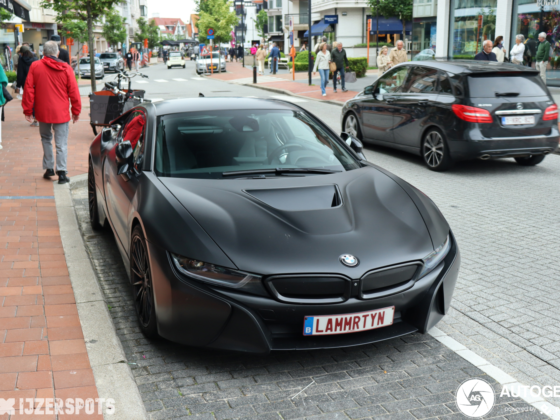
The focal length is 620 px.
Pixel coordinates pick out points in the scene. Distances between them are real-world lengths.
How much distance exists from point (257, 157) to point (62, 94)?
4580 mm

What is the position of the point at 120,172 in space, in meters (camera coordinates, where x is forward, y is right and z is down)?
(4.49, -1.16, -0.27)

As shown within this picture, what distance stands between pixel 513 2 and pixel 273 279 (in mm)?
24489

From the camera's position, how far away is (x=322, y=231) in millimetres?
3413

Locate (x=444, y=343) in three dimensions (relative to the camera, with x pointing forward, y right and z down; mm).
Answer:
(3726, 1003, 815)

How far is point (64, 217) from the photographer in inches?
258

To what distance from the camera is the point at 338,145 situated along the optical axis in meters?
4.86

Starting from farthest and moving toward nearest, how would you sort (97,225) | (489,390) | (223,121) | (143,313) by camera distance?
1. (97,225)
2. (223,121)
3. (143,313)
4. (489,390)

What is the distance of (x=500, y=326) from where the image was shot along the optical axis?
13.1 feet

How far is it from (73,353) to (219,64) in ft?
145

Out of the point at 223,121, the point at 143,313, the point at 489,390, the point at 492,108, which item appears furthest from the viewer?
the point at 492,108

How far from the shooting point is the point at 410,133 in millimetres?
9791

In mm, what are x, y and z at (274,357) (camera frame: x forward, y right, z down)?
(3585, -32, 860)

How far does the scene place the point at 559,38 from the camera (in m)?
21.7

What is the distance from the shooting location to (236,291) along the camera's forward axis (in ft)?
10.4

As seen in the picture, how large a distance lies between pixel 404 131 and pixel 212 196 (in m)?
6.71

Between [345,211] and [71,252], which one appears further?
[71,252]

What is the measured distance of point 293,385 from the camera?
3255 millimetres

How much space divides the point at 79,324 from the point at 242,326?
130 cm

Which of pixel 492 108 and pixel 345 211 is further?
pixel 492 108

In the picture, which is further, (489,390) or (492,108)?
(492,108)

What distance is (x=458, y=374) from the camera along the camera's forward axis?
3.34 meters

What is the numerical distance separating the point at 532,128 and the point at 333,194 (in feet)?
19.9
